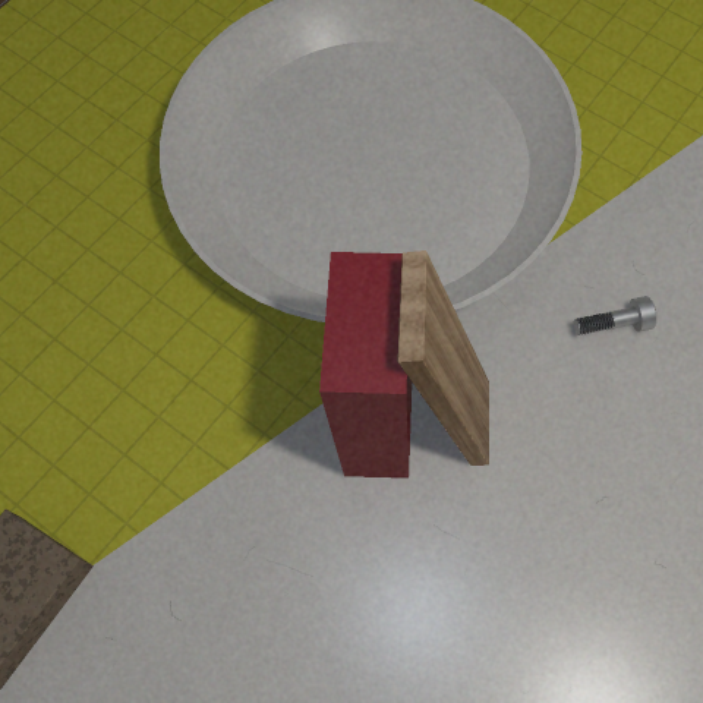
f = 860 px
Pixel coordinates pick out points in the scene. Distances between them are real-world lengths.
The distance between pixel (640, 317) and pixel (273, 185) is 229 millimetres.
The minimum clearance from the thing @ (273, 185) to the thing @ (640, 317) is 41 millimetres.
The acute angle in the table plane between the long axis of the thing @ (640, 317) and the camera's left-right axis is 11°.
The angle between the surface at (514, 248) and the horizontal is 44°.
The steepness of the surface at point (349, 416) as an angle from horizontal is 90°.
